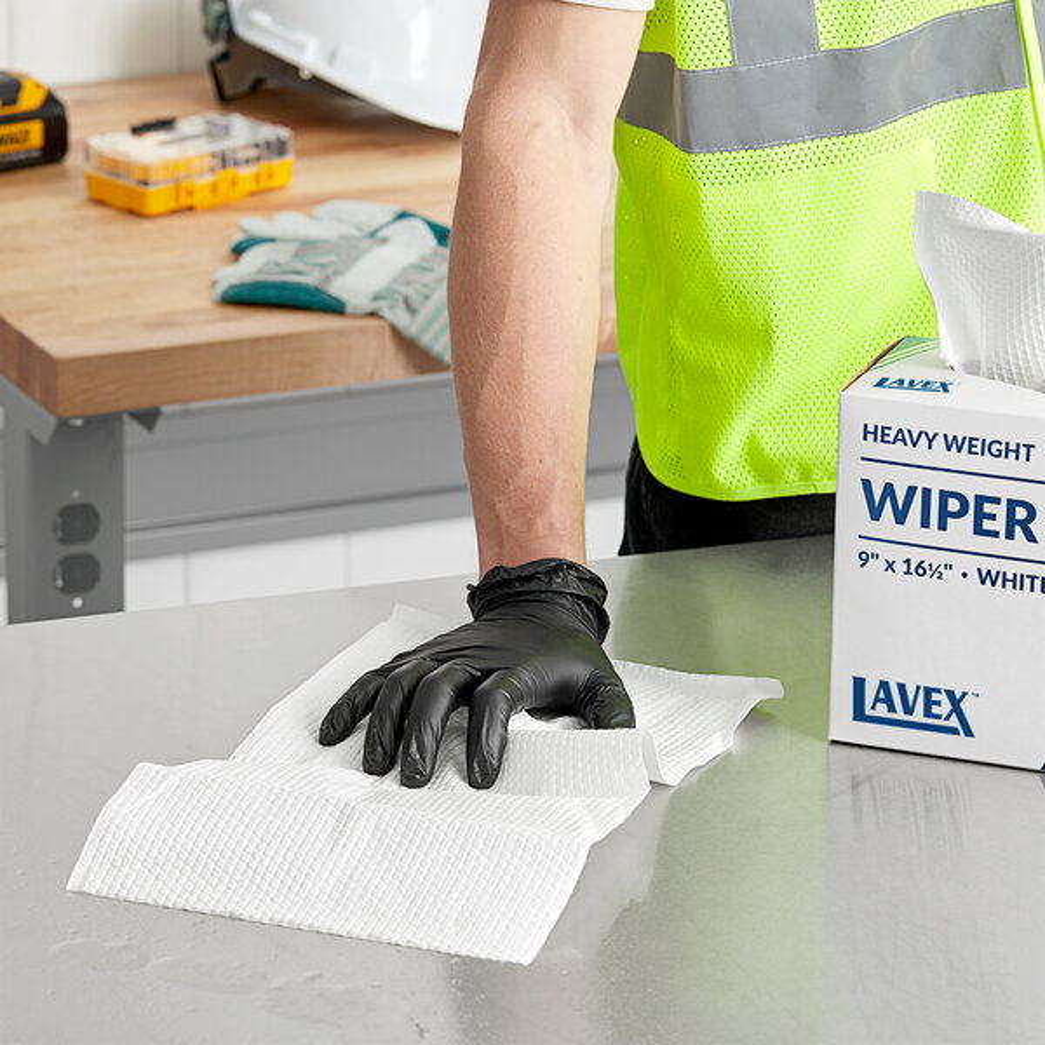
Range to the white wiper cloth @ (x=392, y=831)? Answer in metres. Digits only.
1.47
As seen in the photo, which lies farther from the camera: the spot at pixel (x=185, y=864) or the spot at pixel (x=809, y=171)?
spot at pixel (x=809, y=171)
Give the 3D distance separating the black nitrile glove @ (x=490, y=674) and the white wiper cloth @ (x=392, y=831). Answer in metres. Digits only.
0.13
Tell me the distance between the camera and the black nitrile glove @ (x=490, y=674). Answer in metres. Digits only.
1.56
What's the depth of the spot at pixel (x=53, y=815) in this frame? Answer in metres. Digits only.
1.52
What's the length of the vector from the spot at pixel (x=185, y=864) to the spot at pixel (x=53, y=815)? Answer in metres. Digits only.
0.09
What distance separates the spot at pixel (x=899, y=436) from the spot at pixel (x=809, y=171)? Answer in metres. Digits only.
0.28
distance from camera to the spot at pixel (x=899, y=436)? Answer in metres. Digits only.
1.51
